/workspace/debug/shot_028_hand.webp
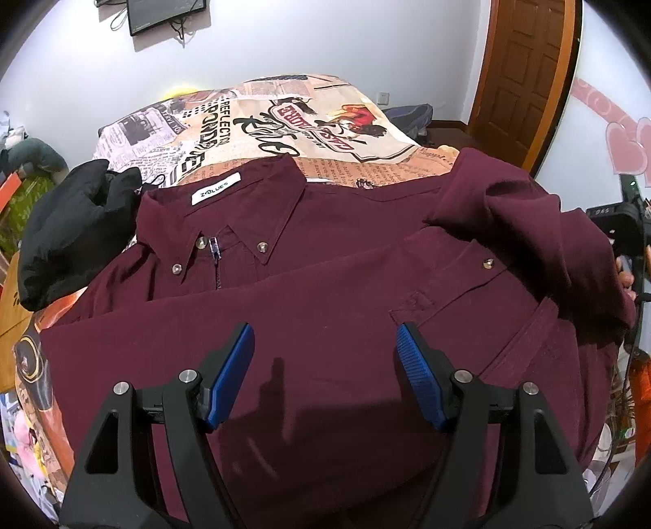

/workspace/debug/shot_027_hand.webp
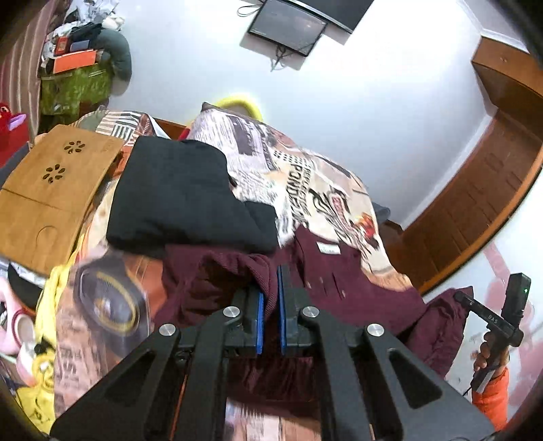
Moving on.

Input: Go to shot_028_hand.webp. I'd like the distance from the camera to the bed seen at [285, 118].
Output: around 489 millimeters
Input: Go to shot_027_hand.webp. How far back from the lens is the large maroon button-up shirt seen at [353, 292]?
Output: around 367 millimeters
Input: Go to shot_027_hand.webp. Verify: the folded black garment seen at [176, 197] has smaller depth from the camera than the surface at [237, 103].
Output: yep
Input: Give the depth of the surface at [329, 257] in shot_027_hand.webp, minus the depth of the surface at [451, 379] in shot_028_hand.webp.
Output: 337 millimeters
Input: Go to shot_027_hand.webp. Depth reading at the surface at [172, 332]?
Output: around 61 millimeters
